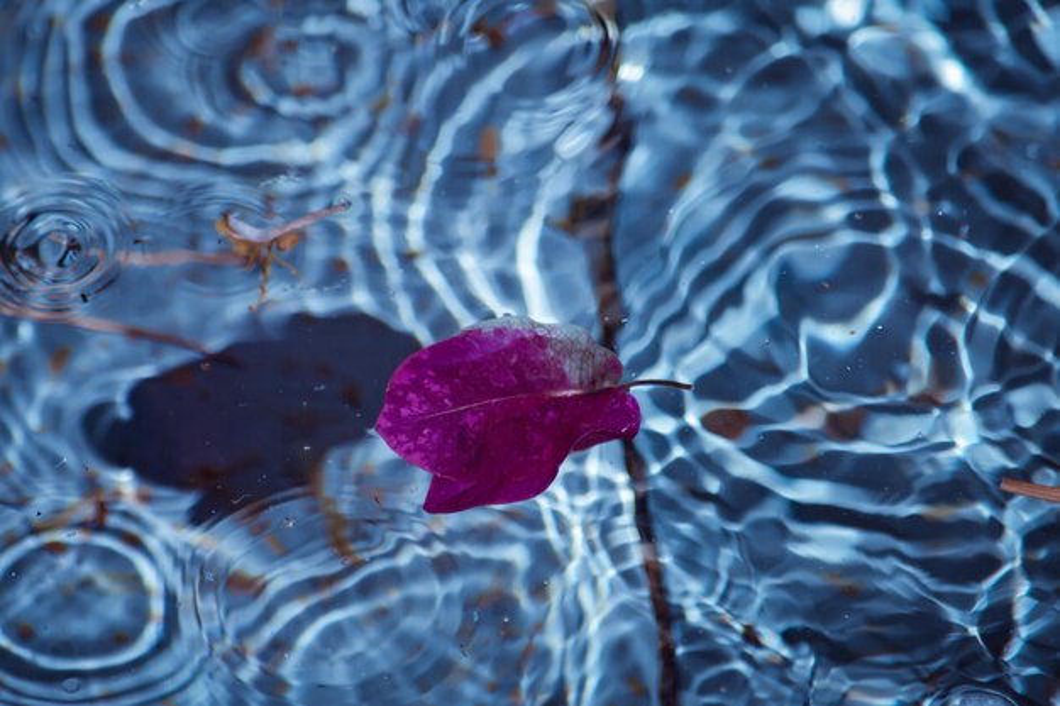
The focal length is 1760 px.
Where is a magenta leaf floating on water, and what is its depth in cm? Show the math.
Location: (505, 408)
Edges: (383, 439), (684, 385)
Span in pixels = √((684 - 383)² + (439 - 385)²) = 306 px
Real span ≈ 4.6 cm
Depth = focal length × real span / span in pixels = 1760 × 4.6 / 306 = 26.5 cm
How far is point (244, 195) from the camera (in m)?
0.289
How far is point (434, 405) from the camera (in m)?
0.261
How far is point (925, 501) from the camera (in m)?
0.281
